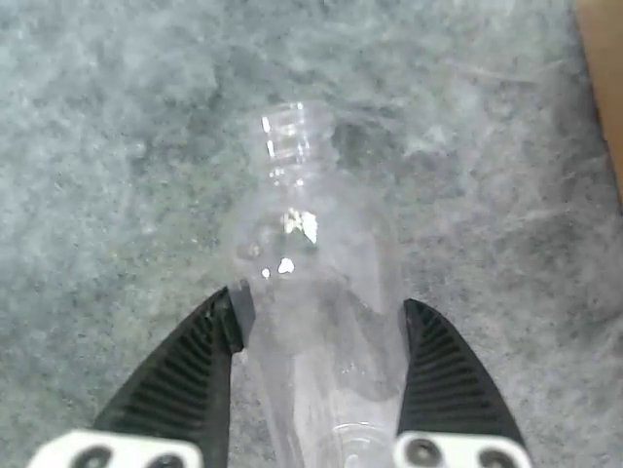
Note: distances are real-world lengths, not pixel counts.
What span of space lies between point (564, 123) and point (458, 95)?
0.037 meters

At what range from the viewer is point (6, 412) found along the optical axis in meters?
0.168

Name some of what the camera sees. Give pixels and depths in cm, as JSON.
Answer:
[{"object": "uncapped bottle", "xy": [311, 245], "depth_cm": 13.9}]

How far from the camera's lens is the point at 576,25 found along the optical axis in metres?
0.135

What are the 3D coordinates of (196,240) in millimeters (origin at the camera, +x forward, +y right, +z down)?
(150, -43, 2)

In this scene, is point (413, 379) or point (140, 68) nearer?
point (413, 379)

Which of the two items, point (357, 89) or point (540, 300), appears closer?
point (357, 89)

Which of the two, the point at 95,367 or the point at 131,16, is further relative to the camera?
the point at 95,367

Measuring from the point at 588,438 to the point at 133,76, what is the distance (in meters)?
0.218

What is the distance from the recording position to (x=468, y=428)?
0.082 metres

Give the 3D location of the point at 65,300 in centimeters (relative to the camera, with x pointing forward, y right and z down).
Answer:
(15.5, -9.0, 2.3)

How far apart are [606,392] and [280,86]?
0.170 m

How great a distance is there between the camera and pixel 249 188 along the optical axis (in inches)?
5.57

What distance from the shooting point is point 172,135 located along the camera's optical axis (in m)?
0.141

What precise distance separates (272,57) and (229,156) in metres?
0.034

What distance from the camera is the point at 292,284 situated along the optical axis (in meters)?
0.140

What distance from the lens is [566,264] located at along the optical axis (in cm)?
15.7

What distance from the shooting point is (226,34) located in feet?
0.440
